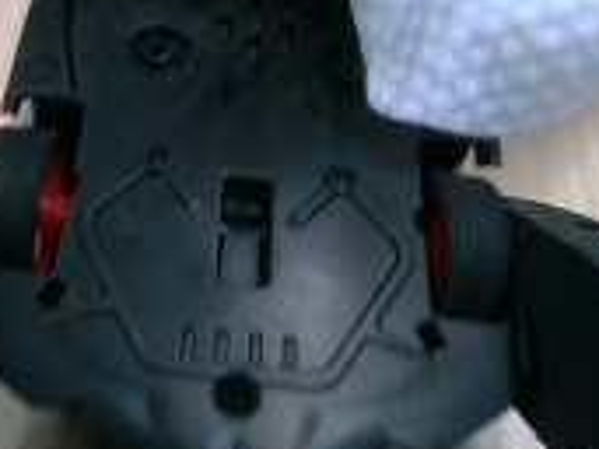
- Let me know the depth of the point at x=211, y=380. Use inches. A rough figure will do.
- 3 in.
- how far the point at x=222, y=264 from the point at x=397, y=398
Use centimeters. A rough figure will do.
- 2 cm.
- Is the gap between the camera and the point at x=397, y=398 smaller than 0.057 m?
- No.
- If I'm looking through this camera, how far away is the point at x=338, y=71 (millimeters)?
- 94 mm.
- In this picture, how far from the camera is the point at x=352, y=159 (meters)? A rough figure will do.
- 0.09 m.
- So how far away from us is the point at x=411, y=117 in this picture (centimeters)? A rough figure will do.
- 9 cm.
